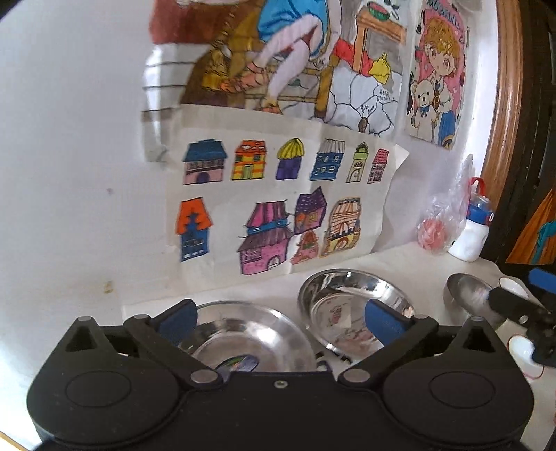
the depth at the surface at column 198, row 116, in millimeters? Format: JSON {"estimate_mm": 236}
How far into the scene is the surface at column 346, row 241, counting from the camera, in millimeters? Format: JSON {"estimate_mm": 441}
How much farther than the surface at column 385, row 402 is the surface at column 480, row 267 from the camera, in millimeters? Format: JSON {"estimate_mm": 447}
